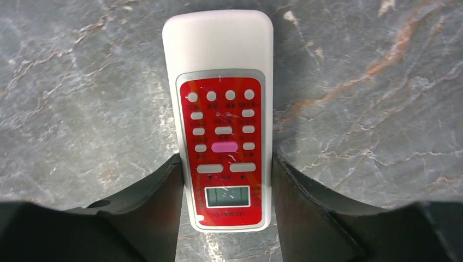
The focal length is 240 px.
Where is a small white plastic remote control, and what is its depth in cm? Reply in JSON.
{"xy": [217, 41], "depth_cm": 11.2}
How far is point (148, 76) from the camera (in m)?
0.14
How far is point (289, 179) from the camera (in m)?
0.10
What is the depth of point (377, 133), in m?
0.14
